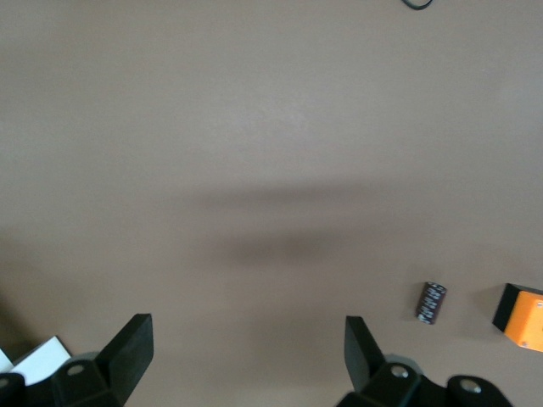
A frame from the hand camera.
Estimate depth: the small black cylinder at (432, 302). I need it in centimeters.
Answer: 51.9 centimeters
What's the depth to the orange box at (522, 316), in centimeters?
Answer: 49.5 centimeters
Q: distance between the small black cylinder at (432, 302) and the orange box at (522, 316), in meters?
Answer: 0.129 meters
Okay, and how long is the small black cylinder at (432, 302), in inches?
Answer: 2.6 inches
